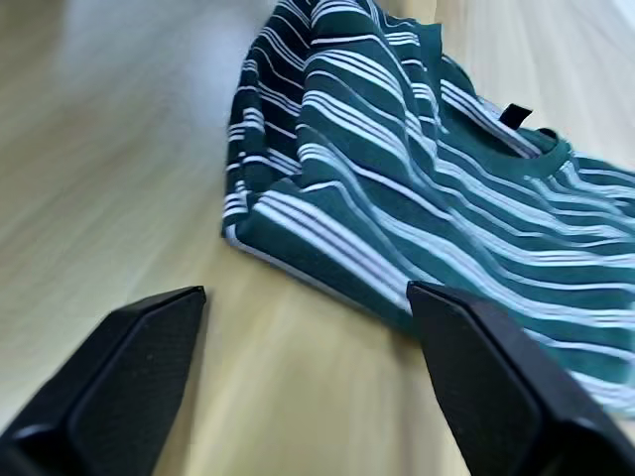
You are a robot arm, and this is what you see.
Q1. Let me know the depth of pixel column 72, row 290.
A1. 9.3 cm

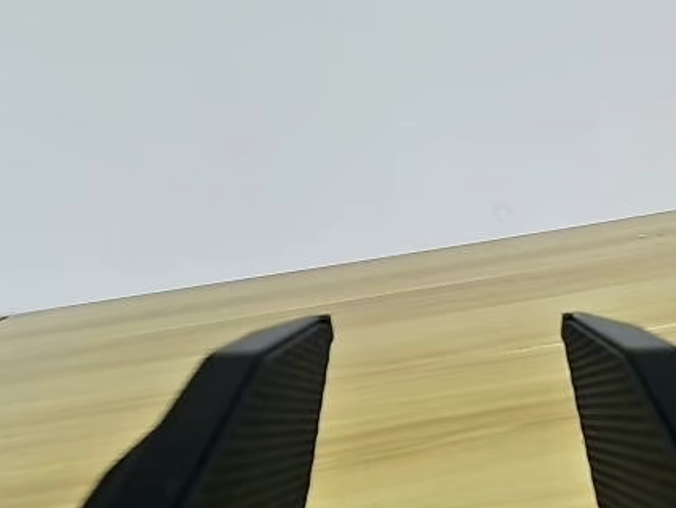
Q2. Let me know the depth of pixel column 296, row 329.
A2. 8.5 cm

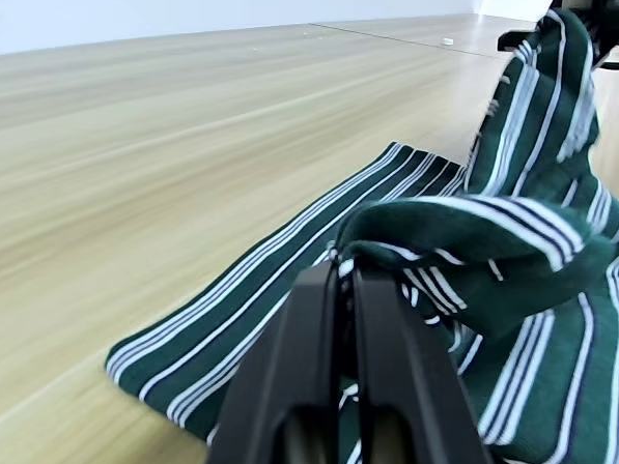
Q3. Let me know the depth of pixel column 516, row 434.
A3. 11.5 cm

